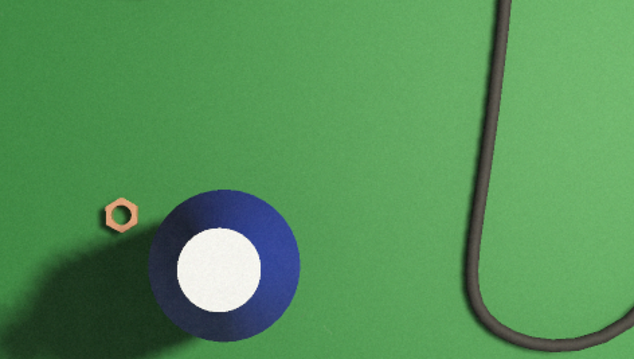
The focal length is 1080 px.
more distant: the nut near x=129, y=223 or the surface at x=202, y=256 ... nut near x=129, y=223
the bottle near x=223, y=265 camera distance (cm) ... 38.7
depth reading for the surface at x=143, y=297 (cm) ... 56.9
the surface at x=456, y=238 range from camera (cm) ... 57.9
